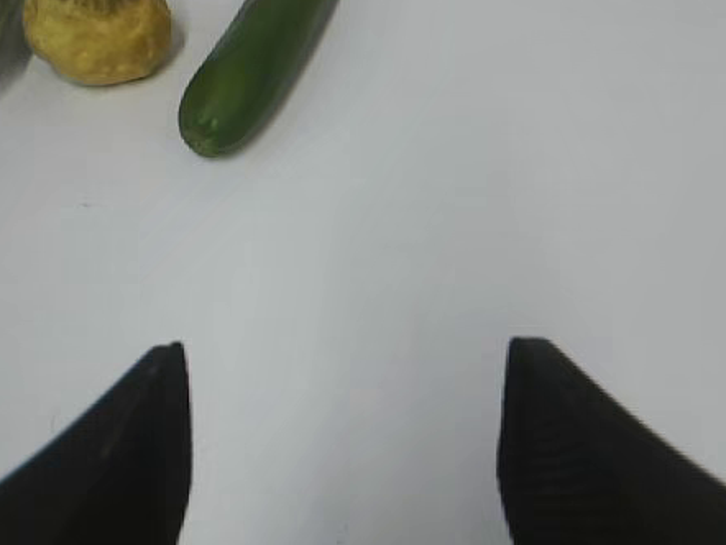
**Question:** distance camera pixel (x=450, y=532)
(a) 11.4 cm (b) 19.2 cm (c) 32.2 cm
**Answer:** c

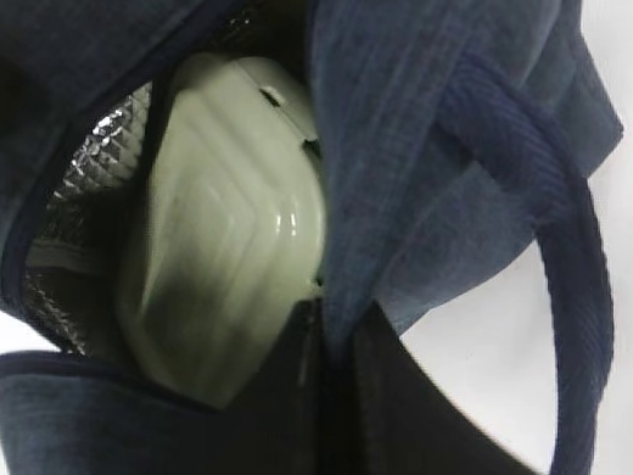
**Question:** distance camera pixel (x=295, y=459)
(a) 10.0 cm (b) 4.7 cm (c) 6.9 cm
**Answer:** c

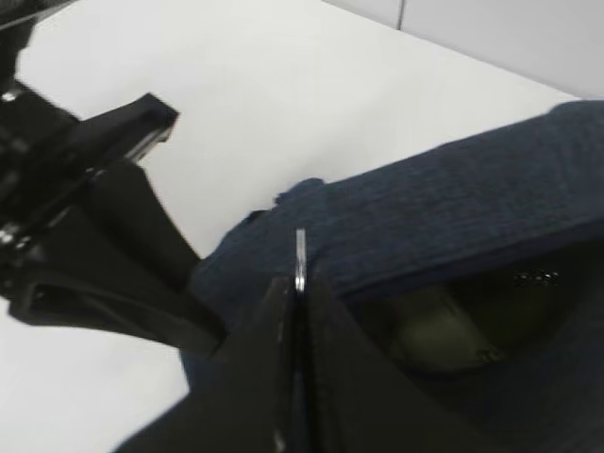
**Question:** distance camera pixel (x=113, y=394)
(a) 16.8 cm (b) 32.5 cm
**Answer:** b

